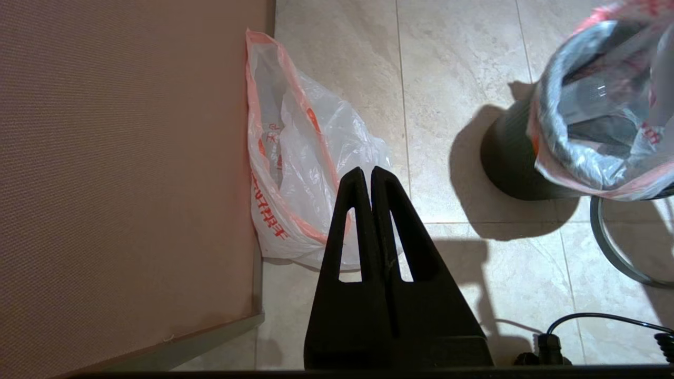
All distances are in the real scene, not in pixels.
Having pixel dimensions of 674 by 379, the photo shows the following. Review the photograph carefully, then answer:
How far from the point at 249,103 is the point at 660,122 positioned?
1.830ft

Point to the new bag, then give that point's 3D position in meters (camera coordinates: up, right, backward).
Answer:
[295,158], at (0.057, -0.067, -0.571)

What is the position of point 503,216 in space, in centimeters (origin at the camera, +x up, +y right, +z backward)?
(-4.9, 35.1, -71.7)

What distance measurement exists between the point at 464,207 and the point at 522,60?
0.437 meters

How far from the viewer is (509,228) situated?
2.329 feet

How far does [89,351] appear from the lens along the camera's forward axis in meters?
0.203

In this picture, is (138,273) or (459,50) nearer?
(138,273)

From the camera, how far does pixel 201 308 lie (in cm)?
36.0

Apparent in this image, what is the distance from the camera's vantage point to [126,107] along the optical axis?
234 millimetres

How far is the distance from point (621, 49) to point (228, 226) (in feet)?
1.944

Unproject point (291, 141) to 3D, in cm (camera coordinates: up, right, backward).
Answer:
(8.6, -7.2, -57.6)

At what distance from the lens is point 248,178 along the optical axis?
21.22 inches

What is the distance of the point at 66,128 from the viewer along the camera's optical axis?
0.187 metres

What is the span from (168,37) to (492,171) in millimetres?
637

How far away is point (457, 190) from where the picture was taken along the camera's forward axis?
2.403 ft

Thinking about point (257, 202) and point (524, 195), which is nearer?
point (257, 202)

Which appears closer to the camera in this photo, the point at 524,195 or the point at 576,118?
the point at 576,118

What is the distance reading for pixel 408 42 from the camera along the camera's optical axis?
0.865 metres
